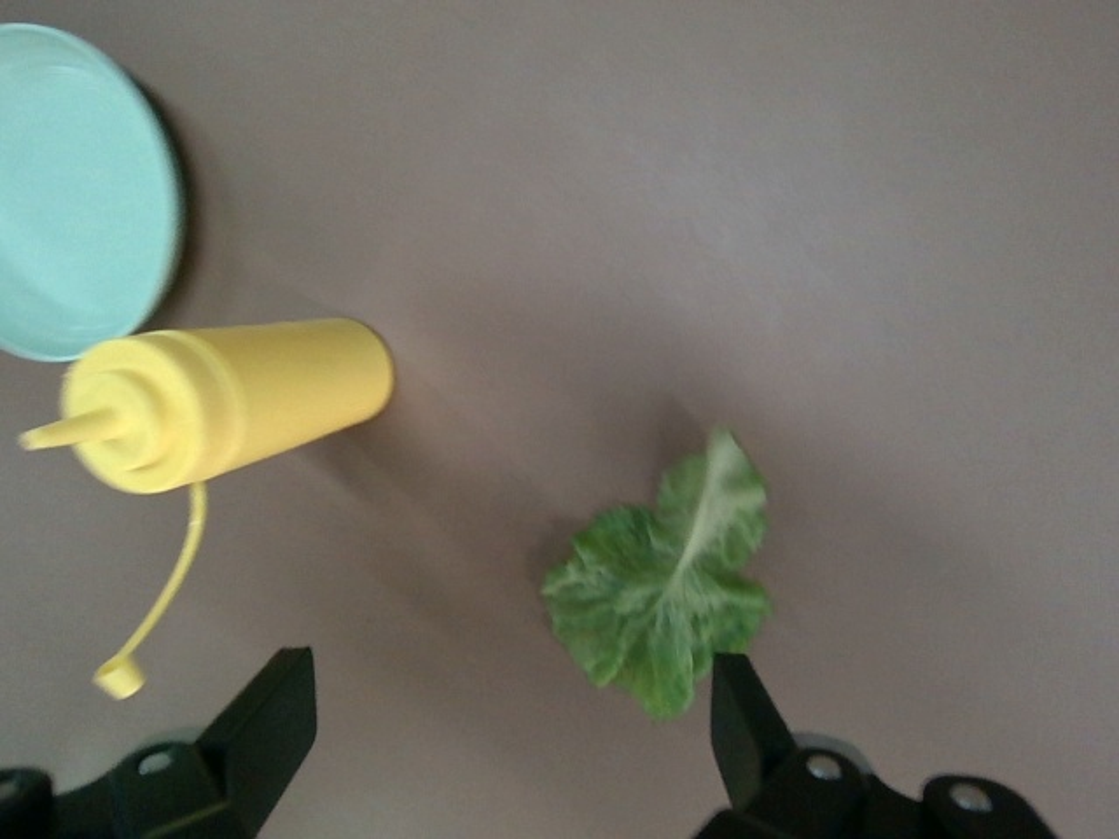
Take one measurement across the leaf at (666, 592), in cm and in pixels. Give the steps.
True size ≈ 13.9 cm
Endpoints: (578, 661), (764, 518)
Size in pixels = √((764 - 578)² + (661 - 518)²) = 235 px
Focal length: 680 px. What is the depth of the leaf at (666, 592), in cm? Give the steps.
Distance = focal length · true size / size in pixels = 680 · 13.9 / 235 = 40.2 cm
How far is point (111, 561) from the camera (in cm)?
48.1
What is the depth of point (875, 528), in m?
0.36
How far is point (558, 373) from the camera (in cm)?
38.2
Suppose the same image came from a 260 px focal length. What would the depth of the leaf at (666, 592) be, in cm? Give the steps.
Distance = focal length · true size / size in pixels = 260 · 13.9 / 235 = 15.4 cm
